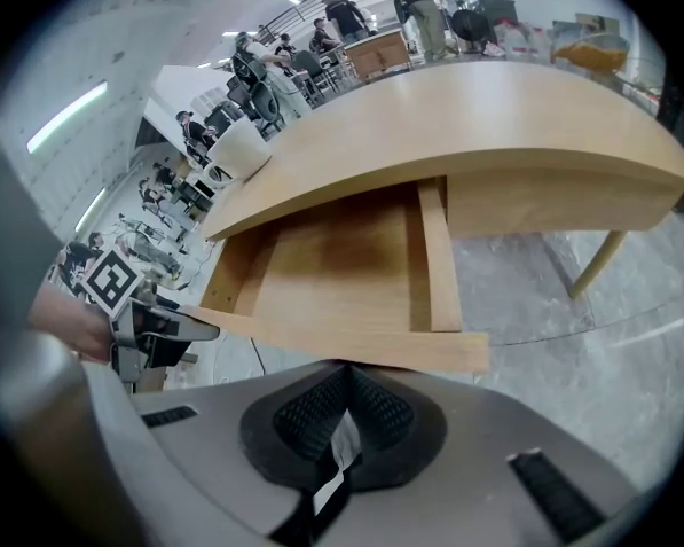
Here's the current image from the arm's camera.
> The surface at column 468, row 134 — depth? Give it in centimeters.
8.0 centimeters
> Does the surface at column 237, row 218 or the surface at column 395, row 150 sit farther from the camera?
the surface at column 237, row 218
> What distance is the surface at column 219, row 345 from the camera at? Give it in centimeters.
88.2 centimeters
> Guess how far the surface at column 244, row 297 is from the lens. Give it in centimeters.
29.6 centimeters
